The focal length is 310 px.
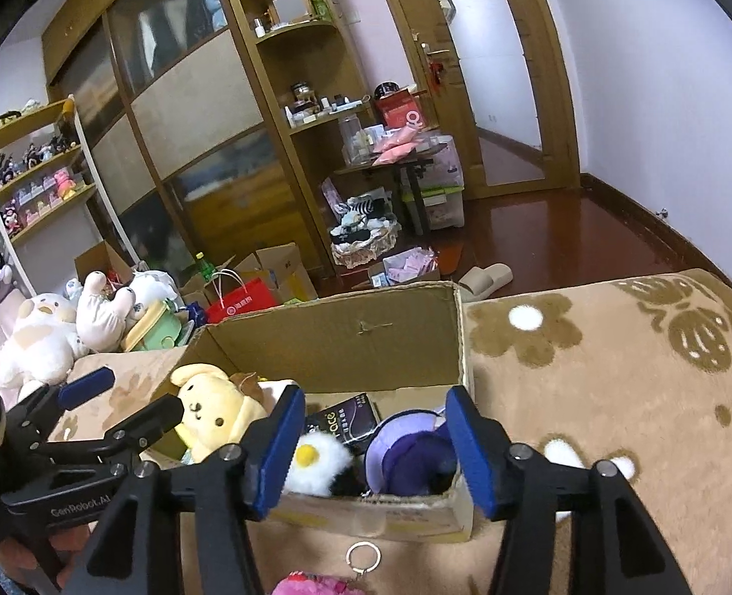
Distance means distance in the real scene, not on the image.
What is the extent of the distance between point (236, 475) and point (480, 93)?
1912 millimetres

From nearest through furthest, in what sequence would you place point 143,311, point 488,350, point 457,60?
point 488,350
point 143,311
point 457,60

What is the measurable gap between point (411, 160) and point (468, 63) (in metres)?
0.936

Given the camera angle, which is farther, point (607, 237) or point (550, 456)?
point (607, 237)

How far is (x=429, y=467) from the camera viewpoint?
4.75 inches

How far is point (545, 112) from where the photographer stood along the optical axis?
1.330 metres

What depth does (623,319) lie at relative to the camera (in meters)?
0.228

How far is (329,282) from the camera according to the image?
4.516ft

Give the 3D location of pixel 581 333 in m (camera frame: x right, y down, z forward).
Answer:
(0.205, 0.032, 0.240)

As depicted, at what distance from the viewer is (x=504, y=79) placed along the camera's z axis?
1.294m

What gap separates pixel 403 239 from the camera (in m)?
1.437

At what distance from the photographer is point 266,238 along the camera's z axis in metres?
1.410

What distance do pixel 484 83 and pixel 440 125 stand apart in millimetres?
394

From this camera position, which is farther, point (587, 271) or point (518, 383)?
point (587, 271)

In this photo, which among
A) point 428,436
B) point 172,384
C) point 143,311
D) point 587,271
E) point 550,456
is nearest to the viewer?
point 428,436

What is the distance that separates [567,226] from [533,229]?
0.623 feet

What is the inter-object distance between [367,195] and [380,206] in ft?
0.361

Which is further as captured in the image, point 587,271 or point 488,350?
point 587,271

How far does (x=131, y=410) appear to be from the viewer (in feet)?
1.258

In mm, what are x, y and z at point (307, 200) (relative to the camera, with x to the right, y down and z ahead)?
(-242, -398, 1212)

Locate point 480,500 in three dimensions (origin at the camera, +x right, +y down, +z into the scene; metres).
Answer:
(0.031, 0.055, 0.067)

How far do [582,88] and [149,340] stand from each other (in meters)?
2.354

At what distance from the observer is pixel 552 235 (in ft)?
4.048
